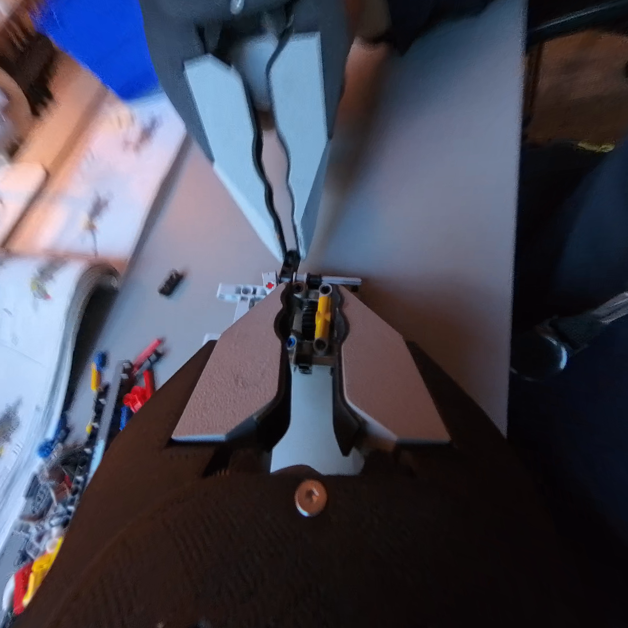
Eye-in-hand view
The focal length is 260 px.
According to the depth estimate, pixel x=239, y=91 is 5 inches from the camera.
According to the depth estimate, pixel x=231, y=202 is 9 inches from the camera.
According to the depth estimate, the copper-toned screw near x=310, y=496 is 2 inches from the camera.
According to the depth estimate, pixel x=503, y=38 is 8 inches from the camera.
